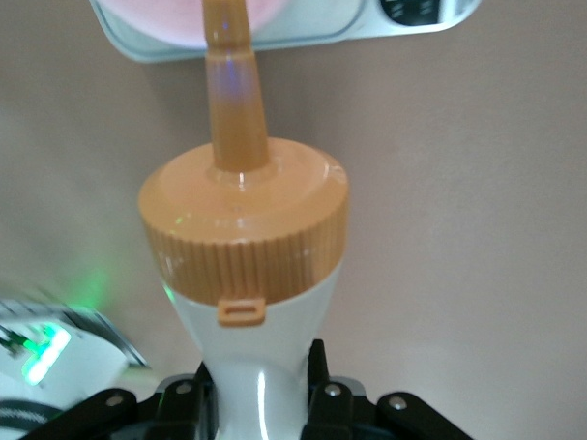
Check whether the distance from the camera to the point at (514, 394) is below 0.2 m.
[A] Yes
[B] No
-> [B] No
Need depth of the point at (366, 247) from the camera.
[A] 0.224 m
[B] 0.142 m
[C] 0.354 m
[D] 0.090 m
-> [C] 0.354 m
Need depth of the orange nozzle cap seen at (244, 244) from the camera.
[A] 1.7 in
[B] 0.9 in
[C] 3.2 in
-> [C] 3.2 in
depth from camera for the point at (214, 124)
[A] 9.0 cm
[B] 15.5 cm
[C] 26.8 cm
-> [A] 9.0 cm
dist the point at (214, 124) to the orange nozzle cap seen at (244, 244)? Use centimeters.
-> 3.1 cm
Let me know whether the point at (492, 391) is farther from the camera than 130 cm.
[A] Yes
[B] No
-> [B] No
